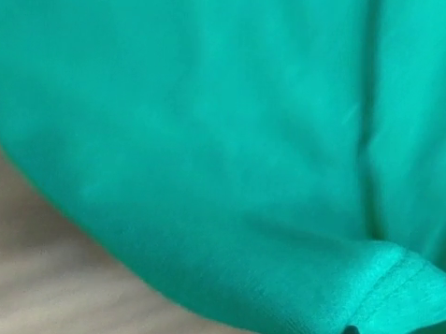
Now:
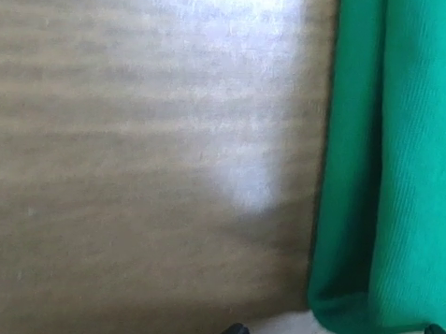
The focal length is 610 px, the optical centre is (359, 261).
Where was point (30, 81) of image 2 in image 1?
out of view
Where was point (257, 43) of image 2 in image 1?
out of view
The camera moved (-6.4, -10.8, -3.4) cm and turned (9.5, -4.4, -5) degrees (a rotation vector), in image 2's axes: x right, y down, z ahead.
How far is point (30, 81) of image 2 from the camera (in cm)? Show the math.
Match in image 1: out of view, so can't triangulate
Depth by eye ≈ 11.0 cm
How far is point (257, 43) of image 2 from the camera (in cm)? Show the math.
Match in image 1: out of view, so can't triangulate
Depth by eye ≈ 13.1 cm
